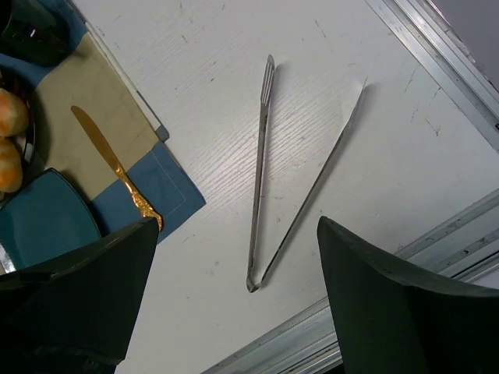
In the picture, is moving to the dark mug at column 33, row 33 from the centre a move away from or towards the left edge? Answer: towards
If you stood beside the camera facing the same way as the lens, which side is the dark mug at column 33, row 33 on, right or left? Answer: left
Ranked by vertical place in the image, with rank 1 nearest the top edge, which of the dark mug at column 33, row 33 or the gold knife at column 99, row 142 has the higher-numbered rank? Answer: the gold knife
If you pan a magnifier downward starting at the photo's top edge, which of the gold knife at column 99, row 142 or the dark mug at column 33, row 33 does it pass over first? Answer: the dark mug
